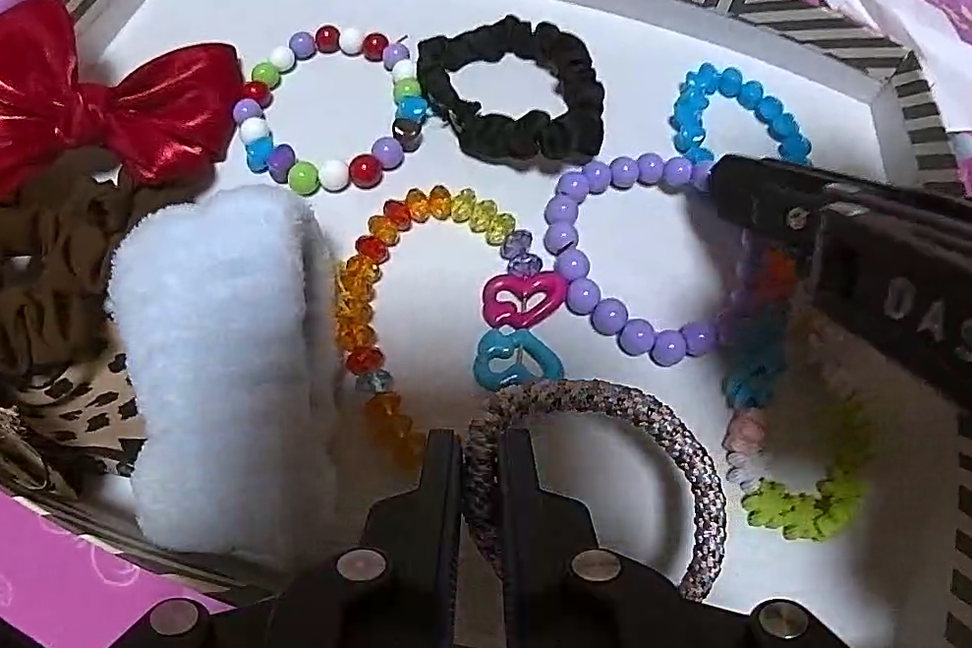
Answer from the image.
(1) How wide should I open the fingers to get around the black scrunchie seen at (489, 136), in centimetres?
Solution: roughly 5.9cm
